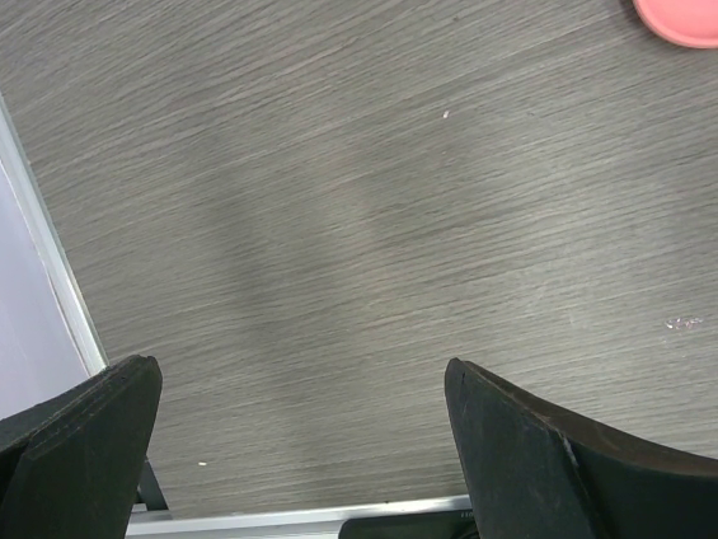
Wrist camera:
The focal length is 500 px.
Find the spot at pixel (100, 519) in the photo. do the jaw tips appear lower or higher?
higher

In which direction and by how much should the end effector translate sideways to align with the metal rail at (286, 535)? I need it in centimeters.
left by 1.5 cm

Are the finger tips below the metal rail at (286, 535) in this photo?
no

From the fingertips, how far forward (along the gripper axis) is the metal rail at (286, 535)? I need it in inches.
0.7 in

